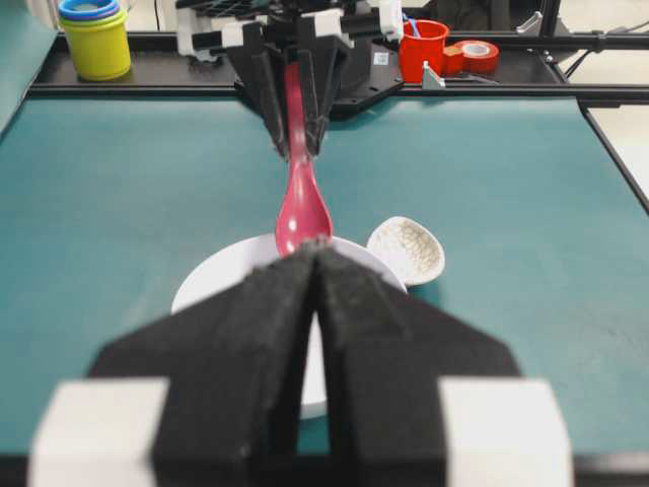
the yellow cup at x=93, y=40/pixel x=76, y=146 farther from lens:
The yellow cup at x=93, y=40
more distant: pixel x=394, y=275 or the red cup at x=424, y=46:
The red cup at x=424, y=46
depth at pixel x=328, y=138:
723 mm
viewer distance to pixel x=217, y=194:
636 mm
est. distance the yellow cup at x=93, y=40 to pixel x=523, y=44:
604 mm
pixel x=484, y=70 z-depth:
876 mm
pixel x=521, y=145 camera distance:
712 mm
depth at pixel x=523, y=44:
948 mm
